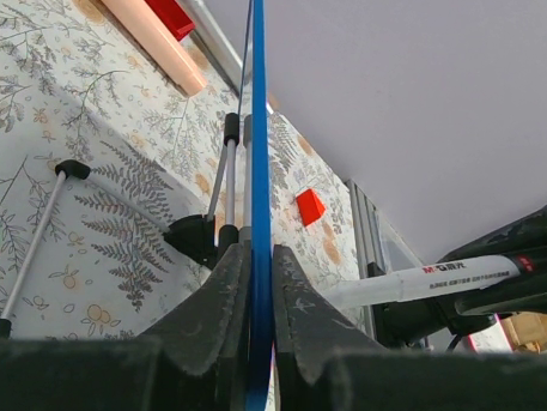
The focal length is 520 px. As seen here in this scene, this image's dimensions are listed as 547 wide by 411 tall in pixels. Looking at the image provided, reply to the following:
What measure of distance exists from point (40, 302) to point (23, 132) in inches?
4.90

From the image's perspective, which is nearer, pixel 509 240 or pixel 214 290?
pixel 214 290

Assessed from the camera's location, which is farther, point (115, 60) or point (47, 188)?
point (115, 60)

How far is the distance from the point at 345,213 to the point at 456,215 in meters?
0.279

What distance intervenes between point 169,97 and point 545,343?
3.903 meters

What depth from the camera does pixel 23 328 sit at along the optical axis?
0.269m

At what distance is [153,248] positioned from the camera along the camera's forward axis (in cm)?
39.0

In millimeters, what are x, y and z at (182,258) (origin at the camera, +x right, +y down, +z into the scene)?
(-73, 42, 414)

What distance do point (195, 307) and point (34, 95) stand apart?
13.17 inches

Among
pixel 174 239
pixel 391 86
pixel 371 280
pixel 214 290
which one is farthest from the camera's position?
pixel 391 86

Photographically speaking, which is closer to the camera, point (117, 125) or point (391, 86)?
point (117, 125)

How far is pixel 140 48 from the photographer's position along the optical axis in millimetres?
548

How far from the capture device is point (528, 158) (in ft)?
2.911

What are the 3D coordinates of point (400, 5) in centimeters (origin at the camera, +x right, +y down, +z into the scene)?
(18.7, -29.5, 75.3)

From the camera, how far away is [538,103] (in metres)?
0.828

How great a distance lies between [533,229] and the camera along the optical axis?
17.5 cm

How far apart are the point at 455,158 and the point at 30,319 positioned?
778 mm

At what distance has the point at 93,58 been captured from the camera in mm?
463

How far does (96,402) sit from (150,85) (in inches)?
20.48

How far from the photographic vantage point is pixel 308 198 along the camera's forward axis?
25.96 inches

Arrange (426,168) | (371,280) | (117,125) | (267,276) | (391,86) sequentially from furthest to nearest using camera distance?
(426,168)
(391,86)
(117,125)
(371,280)
(267,276)

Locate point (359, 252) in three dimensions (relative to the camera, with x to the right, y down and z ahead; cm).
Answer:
(12.6, 6.8, 76.4)

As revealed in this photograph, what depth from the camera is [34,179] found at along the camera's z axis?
0.329 m
